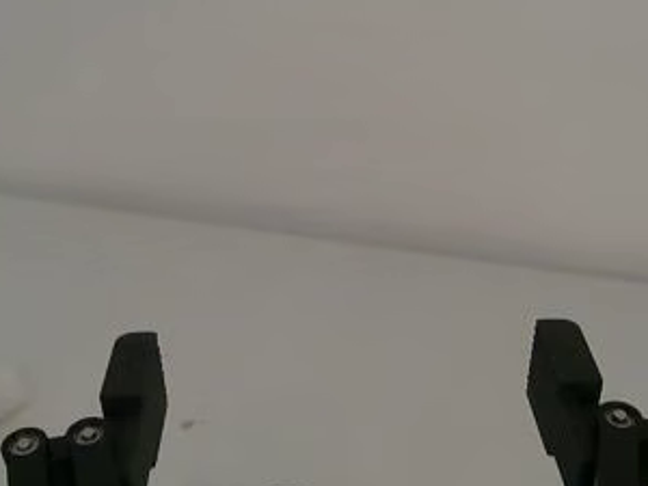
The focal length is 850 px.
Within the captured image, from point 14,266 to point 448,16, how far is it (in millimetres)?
257

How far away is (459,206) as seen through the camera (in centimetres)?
46.3

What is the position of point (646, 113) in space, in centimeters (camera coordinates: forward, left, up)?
(41.2, -15.6, 6.3)

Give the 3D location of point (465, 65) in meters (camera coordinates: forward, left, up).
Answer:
(0.419, -0.069, 0.087)

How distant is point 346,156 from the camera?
0.462 metres

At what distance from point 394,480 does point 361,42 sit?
0.214m

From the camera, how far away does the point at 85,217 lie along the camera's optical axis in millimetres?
487

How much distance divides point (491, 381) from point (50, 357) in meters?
0.204

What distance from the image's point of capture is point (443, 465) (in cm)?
34.2

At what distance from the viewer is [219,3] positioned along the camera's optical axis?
426 mm

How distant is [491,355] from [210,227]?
17.4cm

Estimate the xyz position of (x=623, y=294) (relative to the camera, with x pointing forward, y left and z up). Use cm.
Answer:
(44.6, -15.7, -2.7)

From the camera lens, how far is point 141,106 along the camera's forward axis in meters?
0.469

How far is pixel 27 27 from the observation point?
0.453 metres

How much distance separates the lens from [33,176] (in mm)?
508

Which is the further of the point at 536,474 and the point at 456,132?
the point at 456,132

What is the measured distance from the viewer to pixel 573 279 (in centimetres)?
46.0

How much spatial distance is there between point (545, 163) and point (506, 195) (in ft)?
0.090

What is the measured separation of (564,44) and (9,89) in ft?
0.986
